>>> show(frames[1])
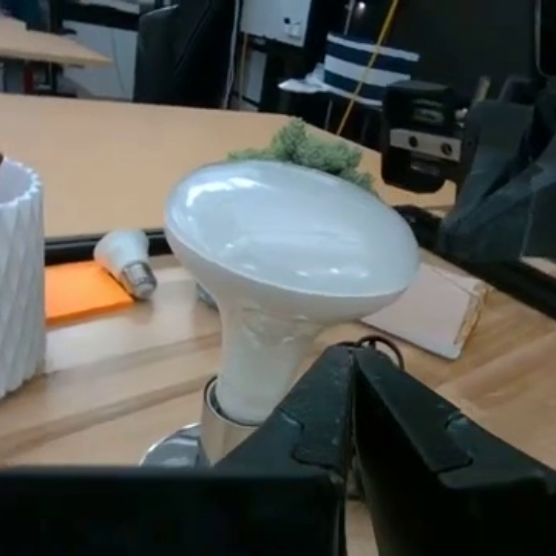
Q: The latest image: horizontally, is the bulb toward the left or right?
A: left
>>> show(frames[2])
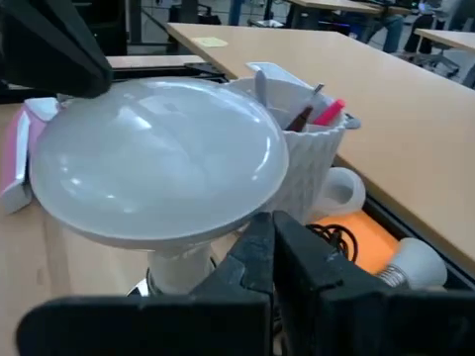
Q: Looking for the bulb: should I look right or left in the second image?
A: right
